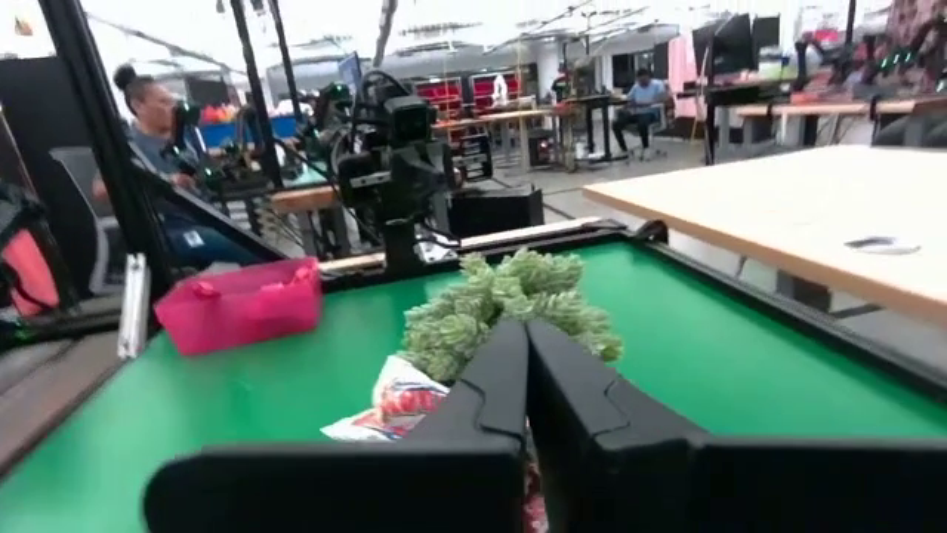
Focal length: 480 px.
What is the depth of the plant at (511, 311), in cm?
32.5
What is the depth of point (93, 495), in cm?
37.1
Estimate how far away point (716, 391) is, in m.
0.384
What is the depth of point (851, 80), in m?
2.797
